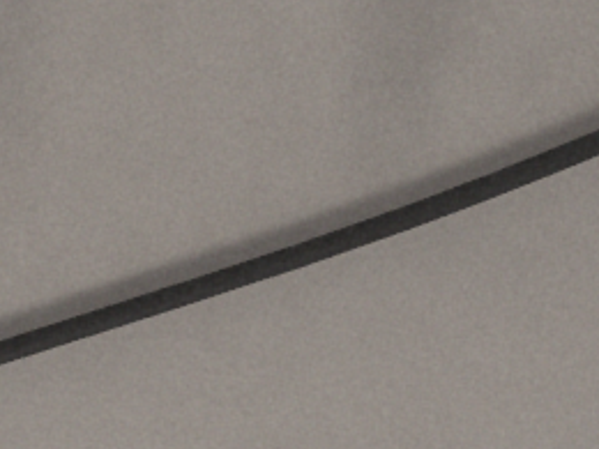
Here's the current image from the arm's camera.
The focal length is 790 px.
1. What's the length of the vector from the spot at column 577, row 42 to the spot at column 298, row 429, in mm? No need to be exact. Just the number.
130
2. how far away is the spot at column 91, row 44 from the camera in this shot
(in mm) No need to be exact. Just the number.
208
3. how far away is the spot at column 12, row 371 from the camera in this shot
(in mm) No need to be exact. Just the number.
210
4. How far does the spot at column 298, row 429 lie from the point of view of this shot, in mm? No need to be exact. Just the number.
227
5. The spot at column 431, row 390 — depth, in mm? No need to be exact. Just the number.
234
